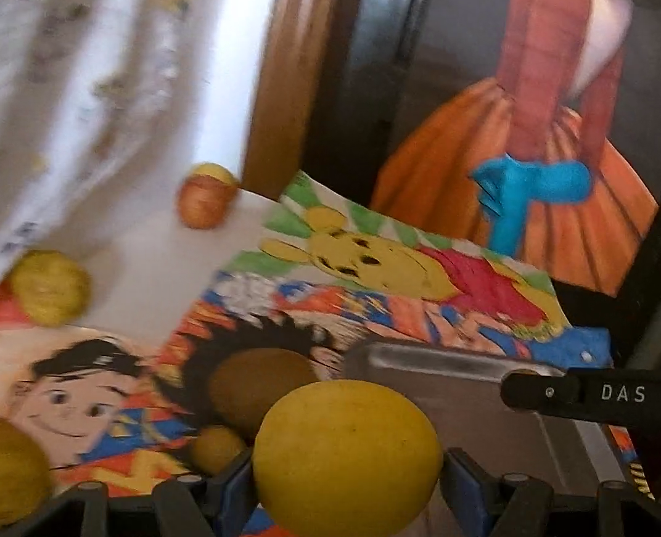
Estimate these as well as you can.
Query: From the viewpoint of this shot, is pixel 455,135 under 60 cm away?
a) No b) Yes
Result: a) No
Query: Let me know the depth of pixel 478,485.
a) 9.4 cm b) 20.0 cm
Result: a) 9.4 cm
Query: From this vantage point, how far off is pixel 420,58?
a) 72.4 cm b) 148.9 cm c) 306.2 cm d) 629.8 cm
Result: a) 72.4 cm
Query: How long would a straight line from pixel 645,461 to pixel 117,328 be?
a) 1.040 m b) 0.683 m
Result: a) 1.040 m
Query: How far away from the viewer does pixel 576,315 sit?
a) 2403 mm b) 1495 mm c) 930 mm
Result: c) 930 mm
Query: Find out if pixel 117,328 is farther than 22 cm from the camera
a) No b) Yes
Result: b) Yes
